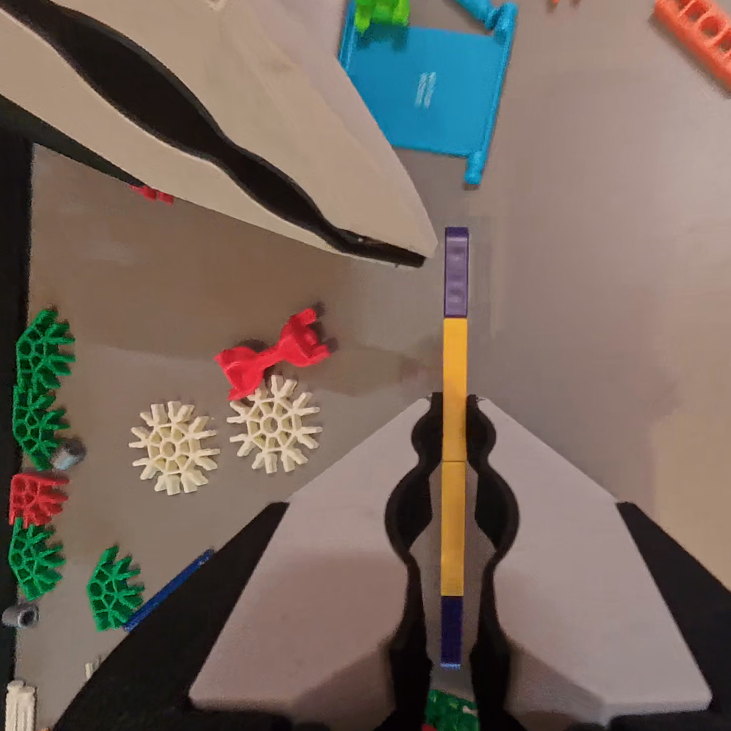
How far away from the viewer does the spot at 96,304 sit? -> around 25.2 centimeters
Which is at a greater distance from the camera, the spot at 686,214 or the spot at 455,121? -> the spot at 455,121
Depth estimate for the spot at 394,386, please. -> around 20.4 centimeters
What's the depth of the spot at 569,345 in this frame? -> around 18.2 centimeters
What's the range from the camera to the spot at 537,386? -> around 18.5 centimeters
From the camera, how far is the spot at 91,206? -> around 25.4 centimeters
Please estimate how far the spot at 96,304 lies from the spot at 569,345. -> around 19.5 centimeters
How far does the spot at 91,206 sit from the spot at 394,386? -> around 14.8 centimeters
